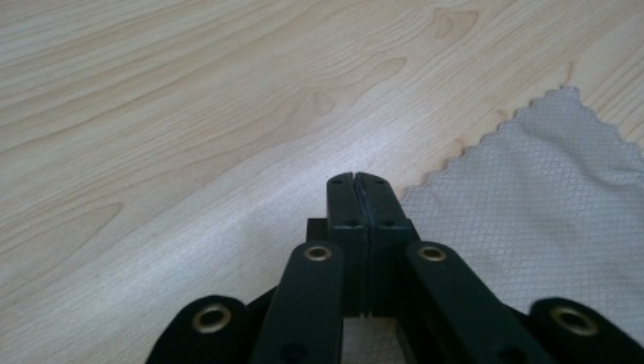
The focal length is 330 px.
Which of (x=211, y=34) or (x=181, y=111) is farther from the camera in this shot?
(x=211, y=34)

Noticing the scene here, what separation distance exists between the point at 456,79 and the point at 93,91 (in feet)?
0.629

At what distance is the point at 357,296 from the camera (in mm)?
81

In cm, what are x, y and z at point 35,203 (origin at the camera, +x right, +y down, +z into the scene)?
(-12.1, 0.9, 13.9)

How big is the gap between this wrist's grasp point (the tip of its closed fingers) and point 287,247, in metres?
0.041

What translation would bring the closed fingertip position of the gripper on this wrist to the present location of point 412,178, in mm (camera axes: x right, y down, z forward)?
(33, -9, 44)

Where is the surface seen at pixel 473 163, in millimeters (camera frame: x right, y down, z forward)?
(75, -10, 164)

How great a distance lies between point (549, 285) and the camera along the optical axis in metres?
0.141

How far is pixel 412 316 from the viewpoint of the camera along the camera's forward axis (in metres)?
0.071

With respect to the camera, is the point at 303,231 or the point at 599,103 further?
the point at 599,103

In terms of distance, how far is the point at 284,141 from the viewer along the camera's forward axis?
0.161m

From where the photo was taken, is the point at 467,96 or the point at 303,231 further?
the point at 467,96

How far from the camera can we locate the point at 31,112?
0.156 metres

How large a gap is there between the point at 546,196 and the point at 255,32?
0.577 ft

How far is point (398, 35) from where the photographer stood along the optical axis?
19.6 cm

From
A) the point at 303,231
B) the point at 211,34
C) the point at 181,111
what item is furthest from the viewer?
the point at 211,34

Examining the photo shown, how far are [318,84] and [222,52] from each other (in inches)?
2.20

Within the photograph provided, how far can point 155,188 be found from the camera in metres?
0.146

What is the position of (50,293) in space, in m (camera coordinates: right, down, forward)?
(-0.104, 0.043, 0.125)

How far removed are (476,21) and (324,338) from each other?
0.222 m

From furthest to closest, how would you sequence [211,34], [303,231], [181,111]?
[211,34]
[181,111]
[303,231]

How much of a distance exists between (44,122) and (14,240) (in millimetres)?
57

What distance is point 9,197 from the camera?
13.9cm

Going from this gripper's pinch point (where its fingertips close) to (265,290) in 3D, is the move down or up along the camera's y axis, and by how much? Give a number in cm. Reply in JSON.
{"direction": "down", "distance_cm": 3.6}

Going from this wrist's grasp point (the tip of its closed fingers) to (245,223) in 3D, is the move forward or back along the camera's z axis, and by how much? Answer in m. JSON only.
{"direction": "forward", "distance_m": 0.029}

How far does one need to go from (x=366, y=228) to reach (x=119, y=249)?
0.108 metres

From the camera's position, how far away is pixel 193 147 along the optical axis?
15.5cm
